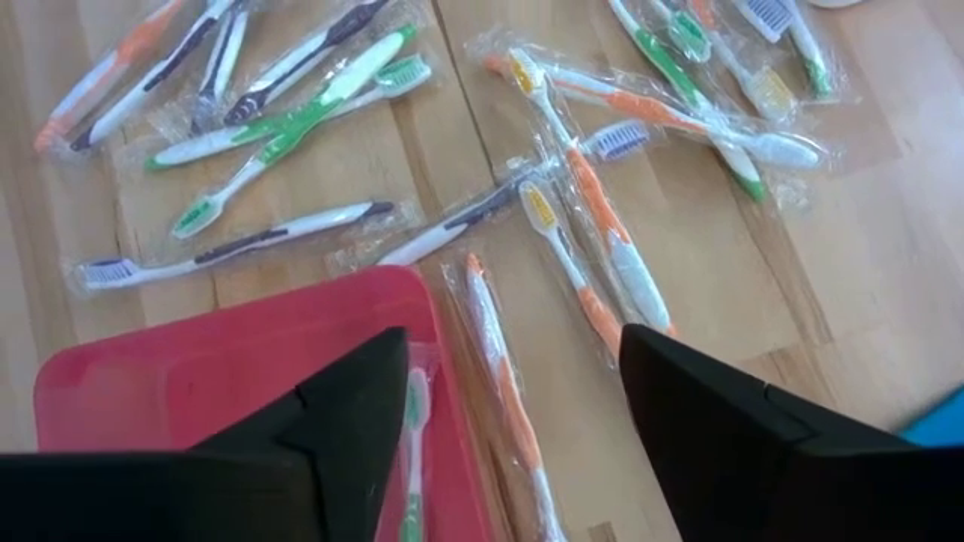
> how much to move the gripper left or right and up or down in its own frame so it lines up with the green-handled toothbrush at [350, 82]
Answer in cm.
left: 8.4, up: 5.7
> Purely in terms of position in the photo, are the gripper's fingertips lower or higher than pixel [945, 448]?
higher
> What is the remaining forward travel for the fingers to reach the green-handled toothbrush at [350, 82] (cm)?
20.6
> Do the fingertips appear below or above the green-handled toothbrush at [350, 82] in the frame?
below
